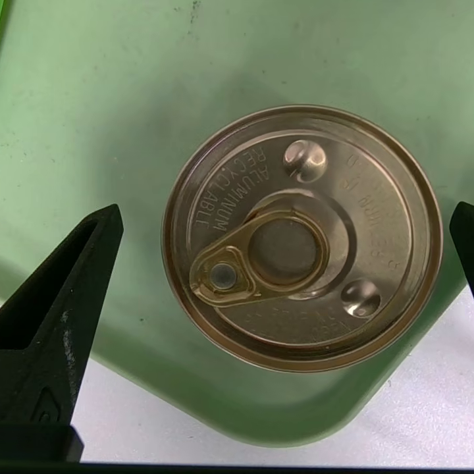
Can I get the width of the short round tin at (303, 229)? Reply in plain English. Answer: The true width of the short round tin at (303, 229) is 7.3 centimeters.
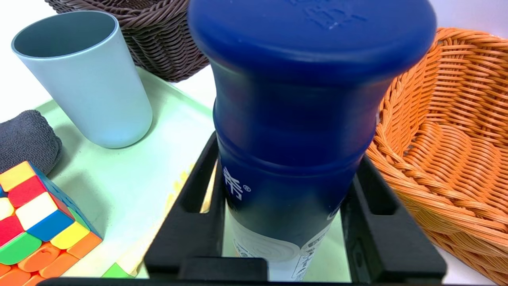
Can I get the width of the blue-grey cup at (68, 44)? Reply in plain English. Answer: The true width of the blue-grey cup at (68, 44) is 7.2 centimeters.
